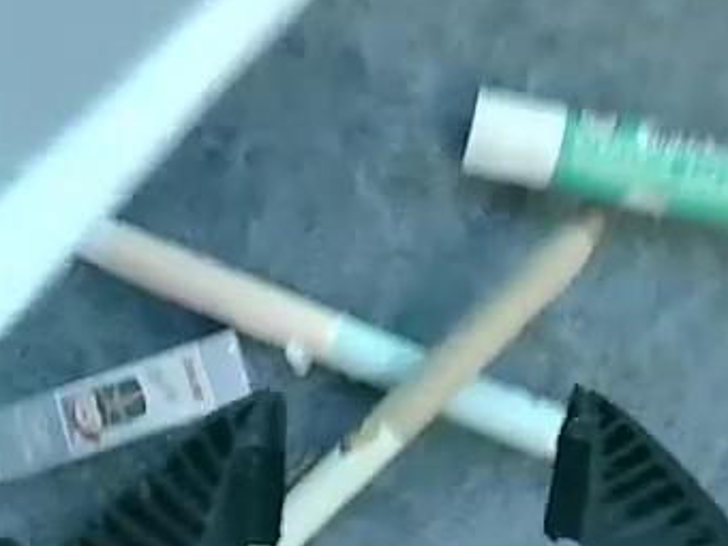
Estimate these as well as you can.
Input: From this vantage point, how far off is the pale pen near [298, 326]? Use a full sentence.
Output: The camera is separated from the pale pen near [298, 326] by 22.8 centimetres.
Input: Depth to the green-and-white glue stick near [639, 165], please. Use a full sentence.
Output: The camera's distance to the green-and-white glue stick near [639, 165] comes out to 22.8 centimetres.
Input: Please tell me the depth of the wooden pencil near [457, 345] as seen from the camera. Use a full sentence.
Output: The wooden pencil near [457, 345] has a depth from the camera of 22.1 centimetres.
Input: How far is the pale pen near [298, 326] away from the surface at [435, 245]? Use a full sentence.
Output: The pale pen near [298, 326] and the surface at [435, 245] are 4.1 centimetres apart.
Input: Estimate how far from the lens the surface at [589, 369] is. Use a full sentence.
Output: In this image, the depth of the surface at [589, 369] is roughly 23.7 centimetres.
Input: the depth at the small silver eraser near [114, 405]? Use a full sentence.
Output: The scene depth at the small silver eraser near [114, 405] is 22.1 centimetres.
